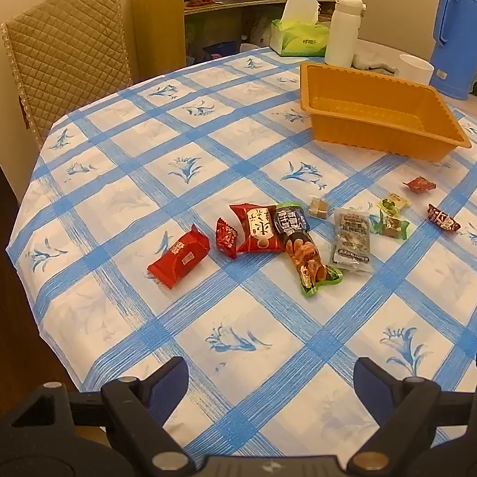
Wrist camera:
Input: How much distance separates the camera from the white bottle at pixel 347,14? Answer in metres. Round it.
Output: It's 0.59m away.
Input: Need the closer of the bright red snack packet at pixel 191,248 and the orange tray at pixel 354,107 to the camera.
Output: The bright red snack packet is nearer the lens.
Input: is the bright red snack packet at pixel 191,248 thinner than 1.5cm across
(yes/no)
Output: no
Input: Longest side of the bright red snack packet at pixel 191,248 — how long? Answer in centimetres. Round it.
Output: It measures roughly 7cm.
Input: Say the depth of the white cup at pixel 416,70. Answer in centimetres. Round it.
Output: I'd estimate 59cm.
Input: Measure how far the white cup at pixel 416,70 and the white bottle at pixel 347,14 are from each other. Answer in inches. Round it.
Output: Close to 8in.
